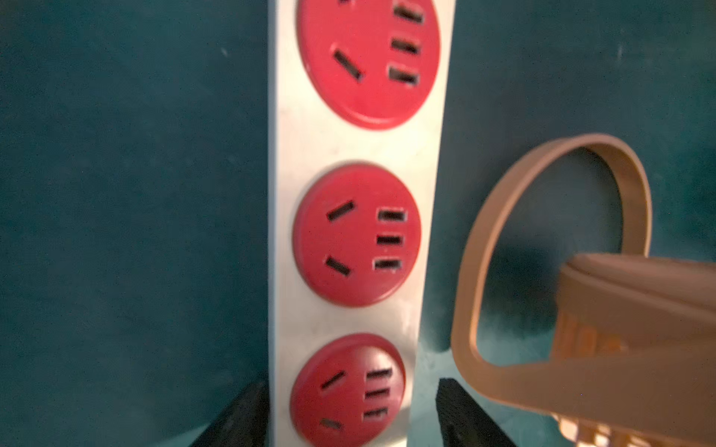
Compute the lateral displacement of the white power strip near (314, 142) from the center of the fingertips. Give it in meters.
left 0.010 meters
